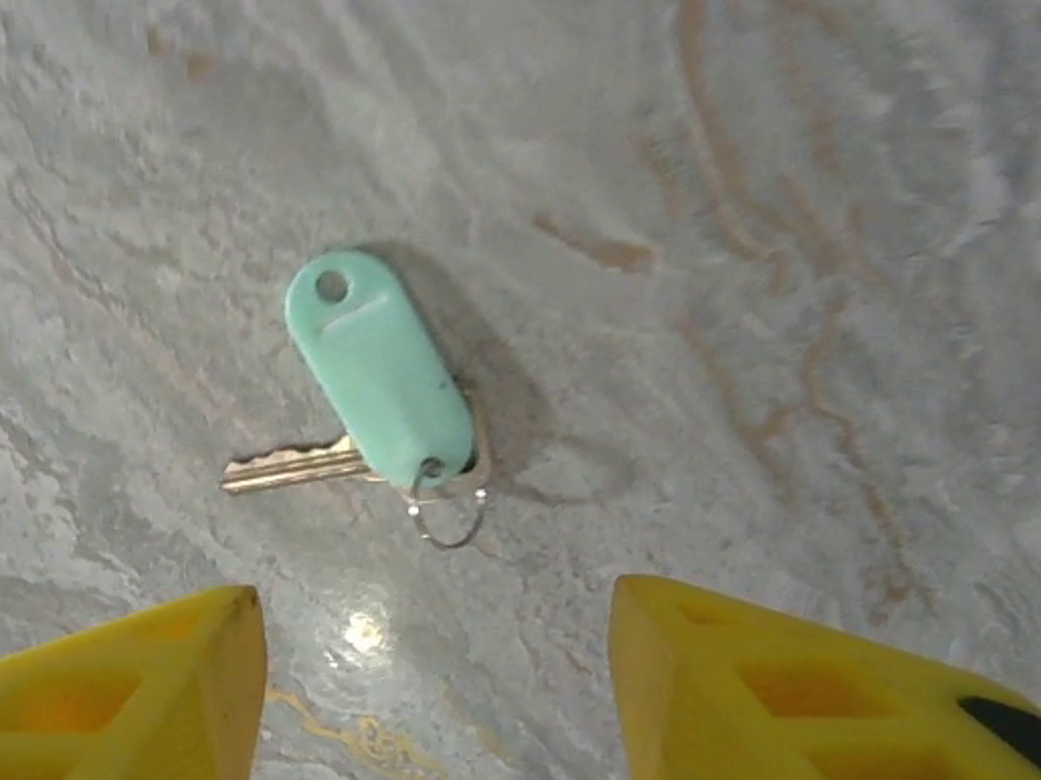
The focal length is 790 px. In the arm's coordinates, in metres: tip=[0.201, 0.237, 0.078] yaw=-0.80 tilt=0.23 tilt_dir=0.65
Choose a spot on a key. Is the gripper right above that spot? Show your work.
Key: at (379, 364)
Spot straight below the gripper: (425, 444)
Gap right in the image ≈ -0.008 m
Gap up in the image ≈ 0.015 m
Image right, in the arm's axes = (cos(yaw), sin(yaw)) = (cos(-0.80), sin(-0.80)) = (0.697, -0.717)
Image up, in the arm's axes = (-sin(yaw), cos(yaw)) = (0.717, 0.697)
Move = gap right × image right + gap up × image up = -0.008 × (0.697, -0.717) + 0.015 × (0.717, 0.697) = (0.005, 0.016) m
New position = tip + move = (0.201, 0.237) + (0.005, 0.016) = (0.206, 0.253) m
Distance to move = √(0.005² + 0.016²) = 0.017 m
Lined up (within 0.02 m)? 0.017 < 0.02, so yes
